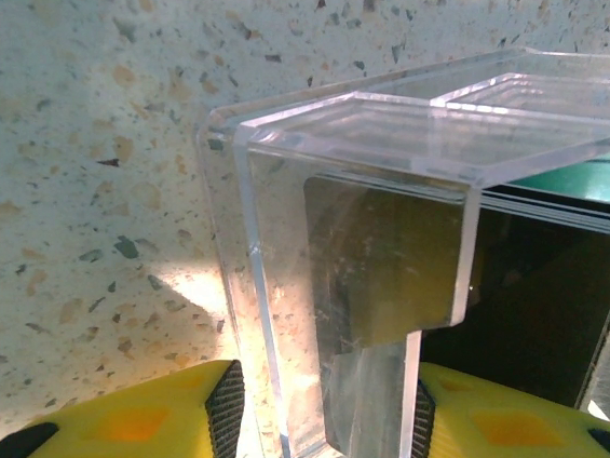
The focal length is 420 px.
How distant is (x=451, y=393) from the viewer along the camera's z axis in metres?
0.07

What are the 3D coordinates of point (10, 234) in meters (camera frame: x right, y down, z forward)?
(-0.046, 0.001, 0.066)

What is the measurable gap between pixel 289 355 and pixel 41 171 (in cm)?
5.8

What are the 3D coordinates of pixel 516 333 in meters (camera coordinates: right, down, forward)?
(0.041, 0.020, 0.080)

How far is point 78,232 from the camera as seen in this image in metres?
0.07

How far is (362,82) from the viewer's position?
9.1 centimetres

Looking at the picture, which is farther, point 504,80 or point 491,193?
point 504,80

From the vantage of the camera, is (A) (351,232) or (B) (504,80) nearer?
(A) (351,232)

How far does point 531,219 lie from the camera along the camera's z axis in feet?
0.24

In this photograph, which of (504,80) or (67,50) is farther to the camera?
(504,80)

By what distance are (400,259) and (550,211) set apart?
0.102ft

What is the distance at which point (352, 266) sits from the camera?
2.81 inches

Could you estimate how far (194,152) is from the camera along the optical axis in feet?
0.25

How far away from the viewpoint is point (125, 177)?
0.237 feet

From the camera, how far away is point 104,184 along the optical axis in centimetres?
7.1

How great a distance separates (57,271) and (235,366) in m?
0.04

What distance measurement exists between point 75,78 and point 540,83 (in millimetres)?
99

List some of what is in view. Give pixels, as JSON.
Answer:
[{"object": "clear rack", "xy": [336, 185]}]
